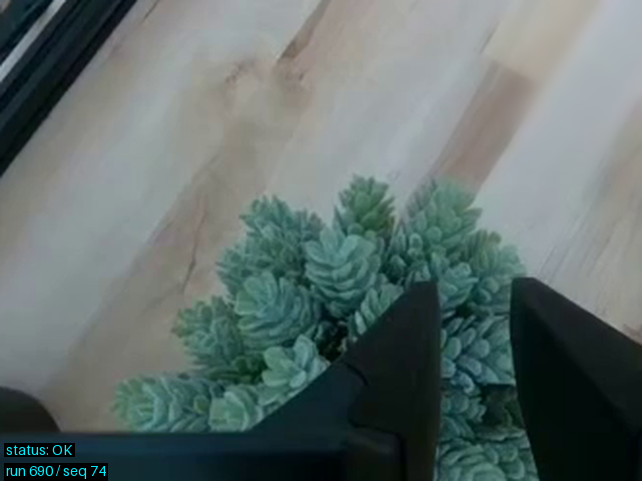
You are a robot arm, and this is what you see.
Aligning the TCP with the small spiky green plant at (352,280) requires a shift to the left.
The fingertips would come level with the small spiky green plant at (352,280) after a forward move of 6 centimetres.
